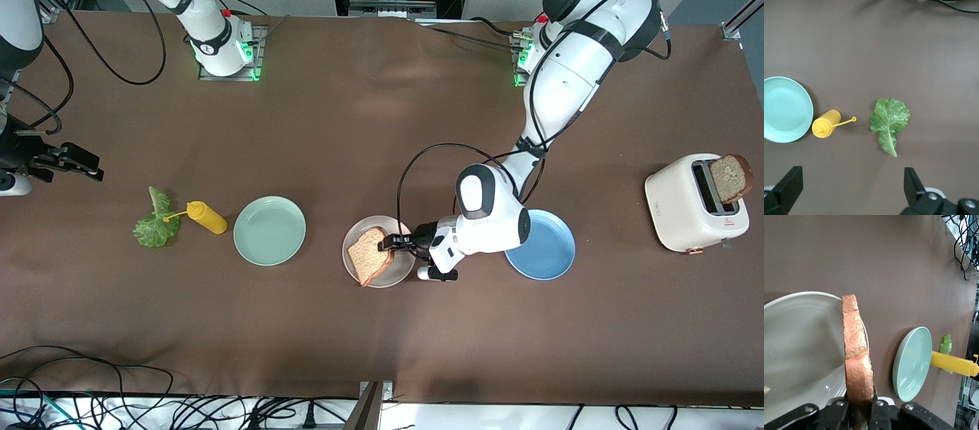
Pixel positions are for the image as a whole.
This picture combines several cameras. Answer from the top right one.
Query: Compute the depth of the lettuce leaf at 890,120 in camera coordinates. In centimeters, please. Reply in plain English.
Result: Seen from the camera, the lettuce leaf at 890,120 lies at a depth of 51.9 centimeters.
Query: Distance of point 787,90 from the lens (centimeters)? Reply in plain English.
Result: Point 787,90 sits 51.4 centimeters from the camera.
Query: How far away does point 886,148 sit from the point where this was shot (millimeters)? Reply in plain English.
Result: The range from the camera to point 886,148 is 519 millimeters.
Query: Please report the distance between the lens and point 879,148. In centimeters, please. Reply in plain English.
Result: The camera is separated from point 879,148 by 55.1 centimeters.
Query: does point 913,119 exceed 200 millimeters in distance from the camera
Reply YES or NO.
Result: YES
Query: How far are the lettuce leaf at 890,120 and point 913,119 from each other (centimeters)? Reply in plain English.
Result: The straight-line distance between the lettuce leaf at 890,120 and point 913,119 is 7.7 centimeters.
